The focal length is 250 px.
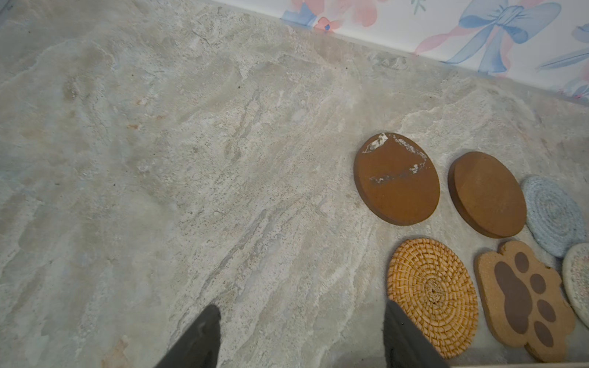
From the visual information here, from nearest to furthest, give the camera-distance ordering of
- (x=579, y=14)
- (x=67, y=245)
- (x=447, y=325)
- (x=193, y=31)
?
(x=67, y=245), (x=447, y=325), (x=193, y=31), (x=579, y=14)

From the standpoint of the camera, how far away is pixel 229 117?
281 mm

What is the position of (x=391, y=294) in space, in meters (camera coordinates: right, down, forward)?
(0.096, 0.102, 0.247)

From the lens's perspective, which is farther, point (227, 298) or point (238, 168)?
point (238, 168)

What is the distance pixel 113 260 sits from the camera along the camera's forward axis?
0.21m

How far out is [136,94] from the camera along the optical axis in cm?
26.7

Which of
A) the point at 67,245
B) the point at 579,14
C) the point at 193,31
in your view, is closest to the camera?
the point at 67,245

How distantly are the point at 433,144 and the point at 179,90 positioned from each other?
0.33m

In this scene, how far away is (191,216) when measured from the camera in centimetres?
23.6

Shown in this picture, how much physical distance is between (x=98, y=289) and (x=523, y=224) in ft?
1.58

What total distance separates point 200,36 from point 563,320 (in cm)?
53.9

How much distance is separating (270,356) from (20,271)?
20.6 centimetres

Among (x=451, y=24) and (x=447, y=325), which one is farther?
(x=451, y=24)

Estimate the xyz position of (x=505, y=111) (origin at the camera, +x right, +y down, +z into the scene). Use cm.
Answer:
(35.1, -11.3, 40.1)

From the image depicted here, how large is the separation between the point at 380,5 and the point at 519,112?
0.29 metres

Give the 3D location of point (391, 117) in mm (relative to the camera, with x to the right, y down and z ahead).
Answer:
(134, -87, 339)

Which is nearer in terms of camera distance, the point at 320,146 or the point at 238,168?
the point at 238,168

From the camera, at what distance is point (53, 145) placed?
0.23 metres

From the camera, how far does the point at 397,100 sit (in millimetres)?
354

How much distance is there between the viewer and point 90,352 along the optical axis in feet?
0.62

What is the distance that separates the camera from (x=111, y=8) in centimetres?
29.8

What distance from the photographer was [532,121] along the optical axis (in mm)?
408

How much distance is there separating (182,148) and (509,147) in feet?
1.51
